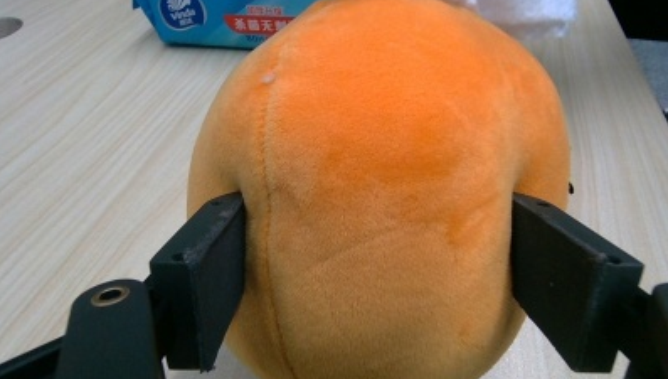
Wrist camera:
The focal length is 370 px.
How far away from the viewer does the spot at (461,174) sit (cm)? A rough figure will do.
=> About 7cm.
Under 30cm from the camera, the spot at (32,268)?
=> Yes.
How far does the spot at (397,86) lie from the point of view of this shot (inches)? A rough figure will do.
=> Roughly 3in.
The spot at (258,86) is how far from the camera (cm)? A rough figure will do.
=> The depth is 8cm.
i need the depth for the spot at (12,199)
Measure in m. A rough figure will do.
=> Its depth is about 0.19m.
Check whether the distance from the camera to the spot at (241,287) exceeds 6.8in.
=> No.
